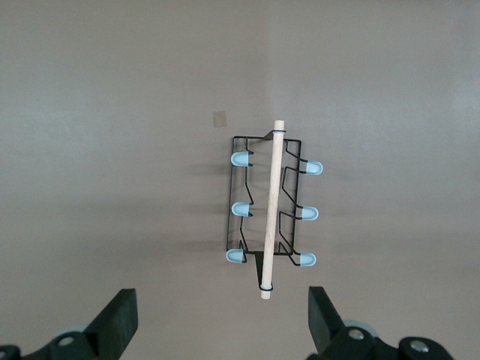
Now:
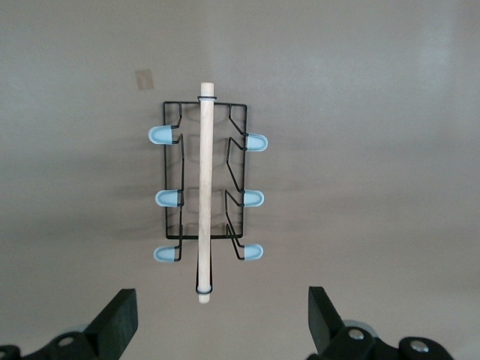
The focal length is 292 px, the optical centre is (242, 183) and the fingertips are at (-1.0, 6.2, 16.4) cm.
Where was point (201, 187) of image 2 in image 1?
[270, 199]
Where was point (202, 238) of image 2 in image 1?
[268, 242]
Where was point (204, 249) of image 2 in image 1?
[269, 251]
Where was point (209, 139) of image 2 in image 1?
[279, 163]
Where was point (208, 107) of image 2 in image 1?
[279, 138]
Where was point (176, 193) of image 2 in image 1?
[248, 205]
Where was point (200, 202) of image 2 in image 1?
[268, 213]
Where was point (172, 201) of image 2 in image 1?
[245, 211]
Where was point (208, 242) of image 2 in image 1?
[272, 246]
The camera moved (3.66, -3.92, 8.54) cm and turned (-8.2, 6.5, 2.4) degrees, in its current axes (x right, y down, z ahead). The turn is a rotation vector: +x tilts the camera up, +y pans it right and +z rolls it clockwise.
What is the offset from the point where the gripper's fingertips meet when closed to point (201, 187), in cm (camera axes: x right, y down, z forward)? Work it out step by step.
In image 1: (270, 199)
Lens distortion: small
Without the rotation = (270, 199) rotated by (8.2, -6.5, -2.4) degrees = (237, 157)
Disparity in x = 237 - 201 = 36 px
Pixels from centre = 237 - 242 = -5 px
Depth = (focal length * move right - pixels from centre * move ahead) / disparity = (292 * 3.66 - (-5) * 8.54) / 36 = (1068.72 - (-42.7)) / 36 = 1111.42 / 36 = 30.9 cm
Right of the camera = (x - centre x) * depth / focal length = (201 - 242) * 30.9 / 292 = -4.3 cm
Down from the camera = (y - centre y) * depth / focal length = (187 - 183) * 30.9 / 292 = 0.4 cm
Offset = (right, down, depth) - fingertips = (-4.3, 0.4, 30.9) - (-1.0, 6.2, 16.4) = (-3.3, -5.8, 14.5) cm
Is that point where the fingertips would close? no
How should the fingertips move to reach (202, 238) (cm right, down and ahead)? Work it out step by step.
In image 1: (268, 242)
Lens distortion: small
Without the rotation = (268, 242) rotated by (8.2, -6.5, -2.4) degrees = (236, 199)
Disparity in y = 199 - 238 = -39 px
Pixels from centre = 199 - 183 = 16 px
Depth = (focal length * move down - pixels from centre * move ahead) / disparity = (292 * (-3.92) - 16 * 8.54) / (-39) = (-1144.64 - 136.64) / (-39) = -1281.28 / (-39) = 32.9 cm
Right of the camera = (x - centre x) * depth / focal length = (202 - 242) * 32.9 / 292 = -4.5 cm
Down from the camera = (y - centre y) * depth / focal length = (238 - 183) * 32.9 / 292 = 6.2 cm
Offset = (right, down, depth) - fingertips = (-4.5, 6.2, 32.9) - (-1.0, 6.2, 16.4) = (-3.5, 0.0, 16.5) cm
Is that point where the fingertips would close? no
